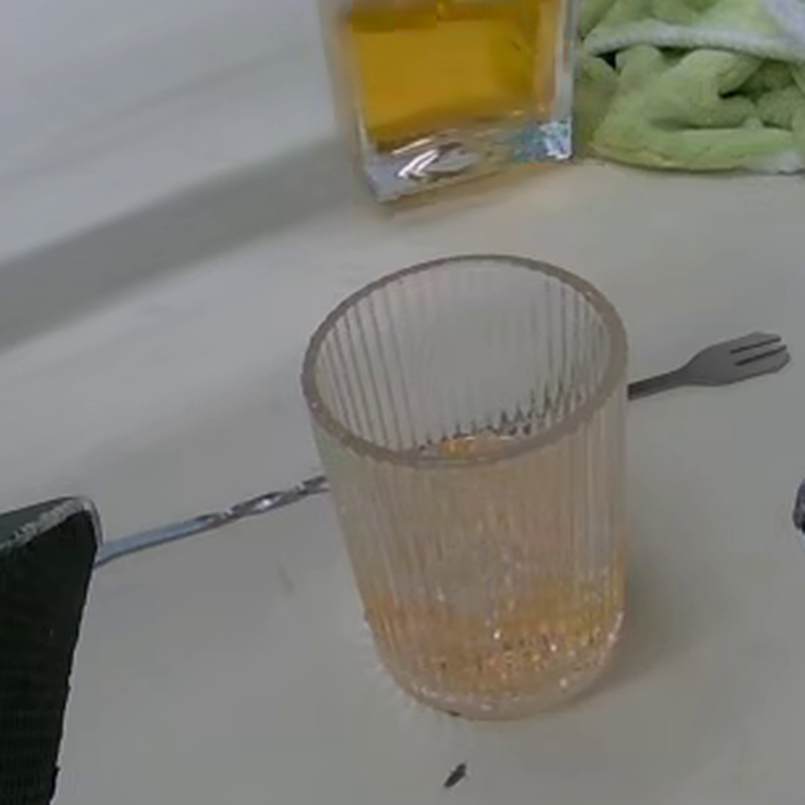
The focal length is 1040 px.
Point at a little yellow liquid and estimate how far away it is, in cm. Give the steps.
Location: (443, 61)
Edges: (351, 76), (552, 53)
Apparent span = sqrt((552 - 351)^2 + (76 - 53)^2) = 202 px
Real span: about 8.0 cm
Depth = focal length * real span / apparent span = 1040 * 8.0 / 202 = 41.2 cm
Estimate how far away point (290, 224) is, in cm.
43.5
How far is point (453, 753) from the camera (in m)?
0.254
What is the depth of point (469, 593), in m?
0.226
